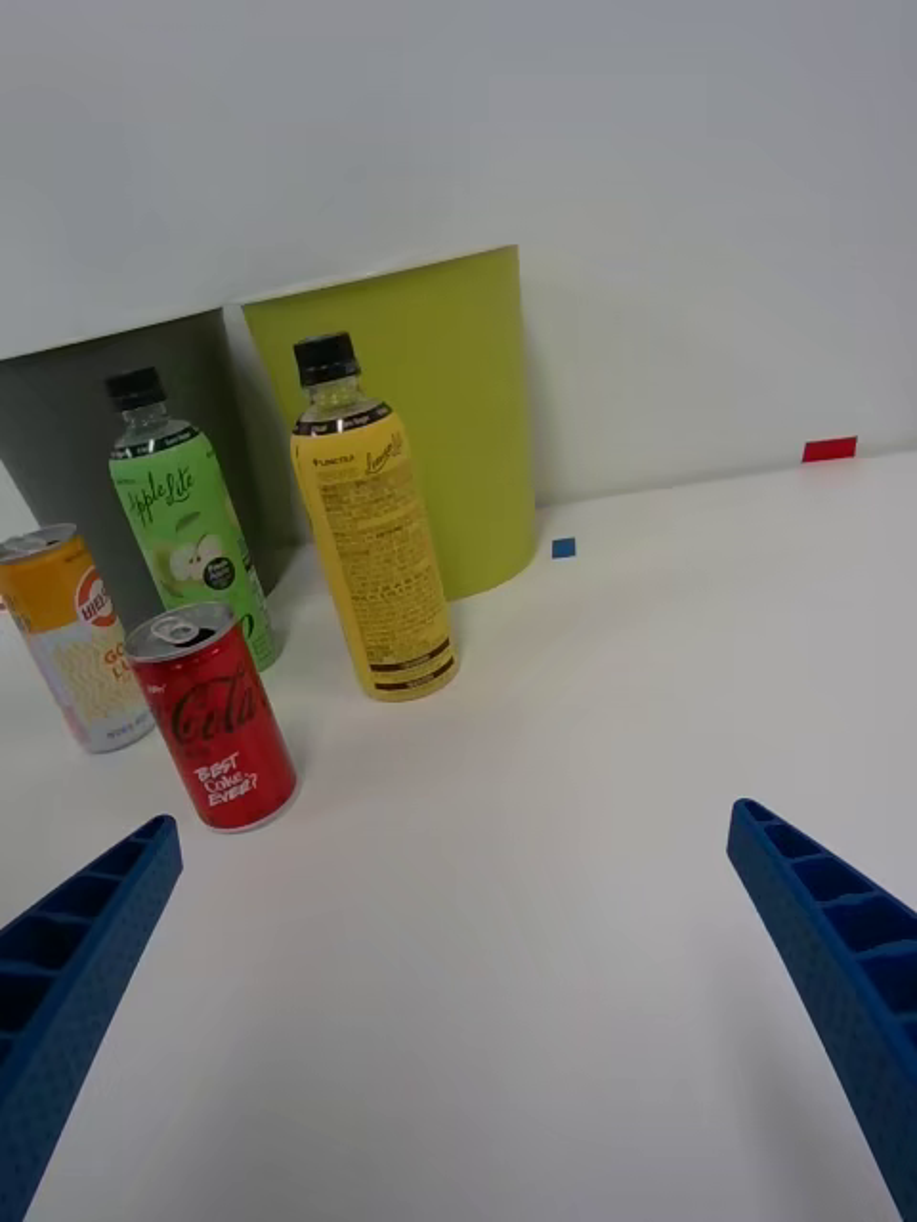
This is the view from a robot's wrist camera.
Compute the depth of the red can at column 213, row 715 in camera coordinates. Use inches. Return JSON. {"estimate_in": 13.5}
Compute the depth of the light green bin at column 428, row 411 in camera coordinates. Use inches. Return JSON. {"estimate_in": 19.2}
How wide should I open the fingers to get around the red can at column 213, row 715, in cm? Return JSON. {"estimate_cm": 5.1}
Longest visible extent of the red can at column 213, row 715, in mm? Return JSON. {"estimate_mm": 112}
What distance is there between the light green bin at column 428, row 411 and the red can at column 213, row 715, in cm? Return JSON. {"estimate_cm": 24.8}
